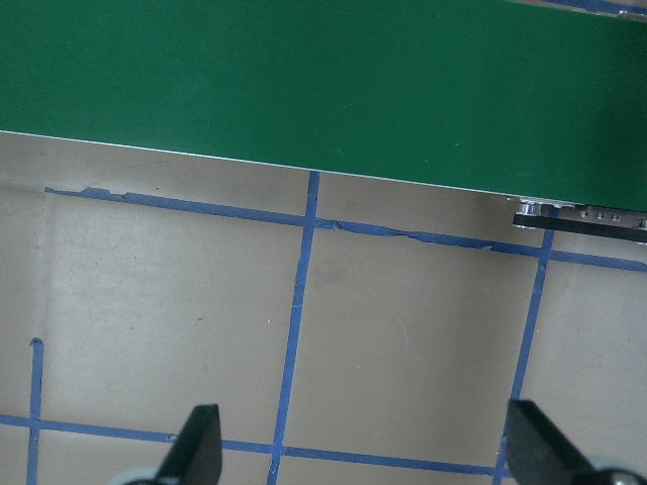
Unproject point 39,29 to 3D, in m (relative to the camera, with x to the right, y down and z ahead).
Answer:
(-0.218, -0.163, 0.357)

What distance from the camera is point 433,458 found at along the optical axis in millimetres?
500

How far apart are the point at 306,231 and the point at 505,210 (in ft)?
0.65

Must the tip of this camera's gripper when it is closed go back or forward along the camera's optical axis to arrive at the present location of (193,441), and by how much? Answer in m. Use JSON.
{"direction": "back", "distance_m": 0.039}

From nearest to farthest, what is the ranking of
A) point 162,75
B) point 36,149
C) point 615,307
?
1. point 162,75
2. point 36,149
3. point 615,307

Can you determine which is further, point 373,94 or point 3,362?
point 3,362

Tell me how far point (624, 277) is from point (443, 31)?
0.31 metres

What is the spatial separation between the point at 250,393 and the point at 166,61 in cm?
32.1

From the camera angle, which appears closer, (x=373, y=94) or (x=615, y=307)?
(x=373, y=94)

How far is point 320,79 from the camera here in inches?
14.59

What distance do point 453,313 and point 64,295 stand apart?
38.6 cm

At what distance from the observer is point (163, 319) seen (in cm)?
46.6

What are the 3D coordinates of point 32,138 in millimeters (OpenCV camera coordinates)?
(-273, -97, 436)

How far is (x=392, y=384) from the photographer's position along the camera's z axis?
486 millimetres

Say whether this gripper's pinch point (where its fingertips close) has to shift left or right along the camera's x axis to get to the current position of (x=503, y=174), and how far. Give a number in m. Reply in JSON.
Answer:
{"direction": "right", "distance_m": 0.134}

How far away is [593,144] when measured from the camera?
38.7 cm

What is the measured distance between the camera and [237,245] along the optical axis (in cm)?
45.8

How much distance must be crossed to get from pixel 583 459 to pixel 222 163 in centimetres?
39.2

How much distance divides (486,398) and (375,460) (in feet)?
0.44

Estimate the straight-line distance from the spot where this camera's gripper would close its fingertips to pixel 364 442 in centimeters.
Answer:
36.7

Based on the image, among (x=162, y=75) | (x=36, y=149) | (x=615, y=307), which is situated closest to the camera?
(x=162, y=75)

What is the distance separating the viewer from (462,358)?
485mm

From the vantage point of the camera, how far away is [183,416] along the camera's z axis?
1.578 ft

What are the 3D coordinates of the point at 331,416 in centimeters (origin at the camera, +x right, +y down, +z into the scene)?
(0.6, 18.1, 48.8)

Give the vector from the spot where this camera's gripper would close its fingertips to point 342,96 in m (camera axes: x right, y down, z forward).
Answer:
(0.001, -0.174, 0.213)

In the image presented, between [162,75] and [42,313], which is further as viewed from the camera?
[42,313]

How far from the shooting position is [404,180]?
38.2 centimetres
